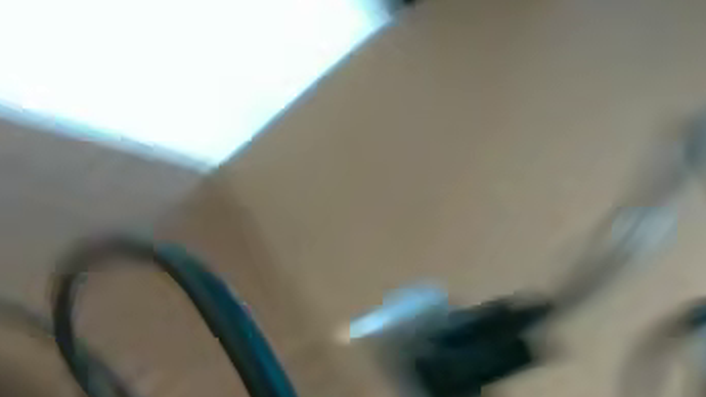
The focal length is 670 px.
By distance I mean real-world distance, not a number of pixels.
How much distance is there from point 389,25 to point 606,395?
1.996 feet

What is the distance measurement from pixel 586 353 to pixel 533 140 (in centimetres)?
29.9

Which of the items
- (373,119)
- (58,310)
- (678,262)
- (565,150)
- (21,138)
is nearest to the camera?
(58,310)

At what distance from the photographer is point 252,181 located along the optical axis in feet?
3.461

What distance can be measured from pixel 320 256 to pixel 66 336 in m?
0.519

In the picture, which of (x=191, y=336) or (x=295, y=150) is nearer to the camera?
(x=191, y=336)

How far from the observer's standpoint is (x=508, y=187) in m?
0.936

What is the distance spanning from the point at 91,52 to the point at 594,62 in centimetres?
63.9

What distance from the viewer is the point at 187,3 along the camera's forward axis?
73.8cm

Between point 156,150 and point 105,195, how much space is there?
211mm

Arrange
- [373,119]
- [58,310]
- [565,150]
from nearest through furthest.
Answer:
[58,310]
[565,150]
[373,119]

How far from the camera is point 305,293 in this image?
39.60 inches

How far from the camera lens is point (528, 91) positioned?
37.03 inches

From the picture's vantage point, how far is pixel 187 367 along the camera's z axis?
2.074ft

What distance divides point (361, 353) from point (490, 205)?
11.42 inches

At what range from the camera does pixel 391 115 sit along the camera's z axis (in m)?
0.998

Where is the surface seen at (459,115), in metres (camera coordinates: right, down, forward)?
(0.153, -0.117, 0.968)

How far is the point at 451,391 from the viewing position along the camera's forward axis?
0.186m

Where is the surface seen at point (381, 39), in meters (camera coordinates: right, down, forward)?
(0.043, -0.235, 1.015)

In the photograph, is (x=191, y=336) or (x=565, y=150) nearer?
(x=191, y=336)

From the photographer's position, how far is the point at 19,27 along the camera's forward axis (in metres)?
0.622

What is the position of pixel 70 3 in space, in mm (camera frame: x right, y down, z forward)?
(-265, -182, 637)

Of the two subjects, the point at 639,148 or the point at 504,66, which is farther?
the point at 504,66
